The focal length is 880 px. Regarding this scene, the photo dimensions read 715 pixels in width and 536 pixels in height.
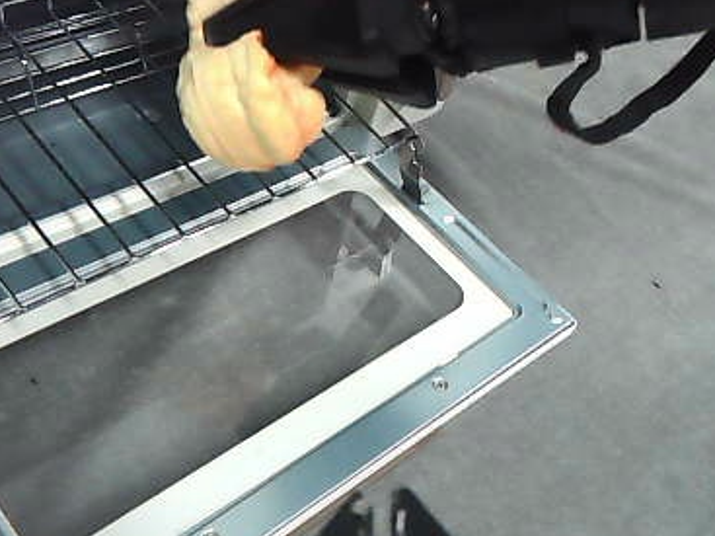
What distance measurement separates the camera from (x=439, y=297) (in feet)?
1.55

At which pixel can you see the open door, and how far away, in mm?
(215, 402), 399 mm

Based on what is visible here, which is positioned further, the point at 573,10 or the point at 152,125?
the point at 152,125

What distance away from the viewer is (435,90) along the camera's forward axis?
34.0 centimetres

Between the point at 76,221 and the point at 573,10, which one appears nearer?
the point at 573,10

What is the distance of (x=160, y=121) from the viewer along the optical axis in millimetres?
459

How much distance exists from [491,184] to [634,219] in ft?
0.30

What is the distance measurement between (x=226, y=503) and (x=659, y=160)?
399 millimetres

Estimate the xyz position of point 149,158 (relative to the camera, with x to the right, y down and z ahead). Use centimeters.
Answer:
(-10.2, -5.4, 44.2)

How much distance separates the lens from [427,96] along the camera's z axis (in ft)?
1.12

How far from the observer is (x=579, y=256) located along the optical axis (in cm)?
51.7

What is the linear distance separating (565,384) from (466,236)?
4.06 inches

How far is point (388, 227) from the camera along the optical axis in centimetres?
49.6

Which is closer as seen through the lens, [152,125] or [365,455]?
[365,455]

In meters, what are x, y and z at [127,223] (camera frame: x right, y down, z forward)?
(-0.106, -0.021, 0.414)

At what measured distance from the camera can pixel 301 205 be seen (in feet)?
1.60

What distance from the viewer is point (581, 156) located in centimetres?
57.7

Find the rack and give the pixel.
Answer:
(0, 129)

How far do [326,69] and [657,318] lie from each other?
0.27m
